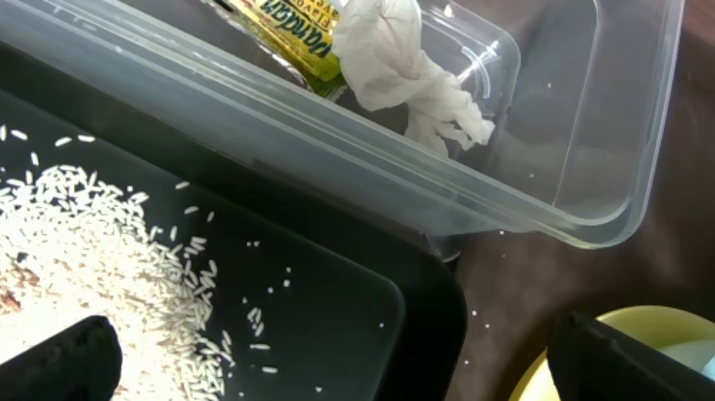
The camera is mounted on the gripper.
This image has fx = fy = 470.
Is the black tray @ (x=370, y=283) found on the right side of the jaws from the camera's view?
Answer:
yes
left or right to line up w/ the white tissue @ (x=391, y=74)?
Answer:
right
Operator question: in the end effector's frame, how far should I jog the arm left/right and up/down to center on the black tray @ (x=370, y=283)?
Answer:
0.8 inches right, 2.8 inches down
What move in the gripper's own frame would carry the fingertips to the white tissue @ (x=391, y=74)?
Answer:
1.0 inches right, 1.0 inches up, 4.8 inches forward
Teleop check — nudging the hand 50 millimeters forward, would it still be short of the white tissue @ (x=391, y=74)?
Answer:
yes
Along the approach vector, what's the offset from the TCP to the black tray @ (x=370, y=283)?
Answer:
4.1 inches
